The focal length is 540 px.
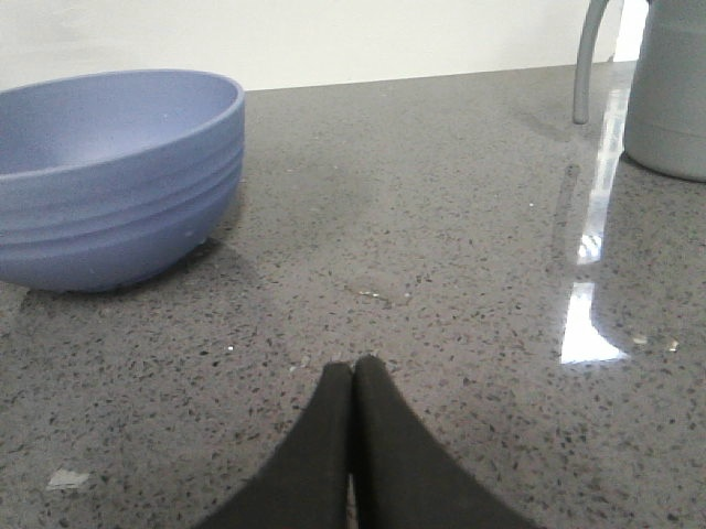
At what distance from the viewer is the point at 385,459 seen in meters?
0.08

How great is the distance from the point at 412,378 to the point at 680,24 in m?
0.23

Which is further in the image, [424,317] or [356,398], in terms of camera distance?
[424,317]

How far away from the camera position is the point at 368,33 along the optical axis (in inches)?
20.59

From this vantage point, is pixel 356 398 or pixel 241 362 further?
pixel 241 362

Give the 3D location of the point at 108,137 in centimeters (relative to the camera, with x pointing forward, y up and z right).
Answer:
(30.2, 6.4, -13.8)

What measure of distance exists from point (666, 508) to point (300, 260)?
0.564ft

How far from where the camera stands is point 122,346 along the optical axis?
215 mm

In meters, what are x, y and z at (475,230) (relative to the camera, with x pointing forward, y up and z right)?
(0.276, 0.011, 0.061)

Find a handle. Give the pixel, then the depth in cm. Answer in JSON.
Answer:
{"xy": [585, 68], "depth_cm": 32.8}

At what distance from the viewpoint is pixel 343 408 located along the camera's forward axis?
0.299 ft

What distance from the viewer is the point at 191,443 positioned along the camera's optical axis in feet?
0.57

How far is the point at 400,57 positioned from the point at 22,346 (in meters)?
0.43

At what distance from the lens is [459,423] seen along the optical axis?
0.17 m

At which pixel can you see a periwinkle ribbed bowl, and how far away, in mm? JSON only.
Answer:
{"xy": [111, 177], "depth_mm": 187}

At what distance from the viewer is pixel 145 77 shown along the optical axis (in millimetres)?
302

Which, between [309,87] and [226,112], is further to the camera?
[309,87]

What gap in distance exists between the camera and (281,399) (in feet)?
0.61

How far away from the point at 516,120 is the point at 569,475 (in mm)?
316
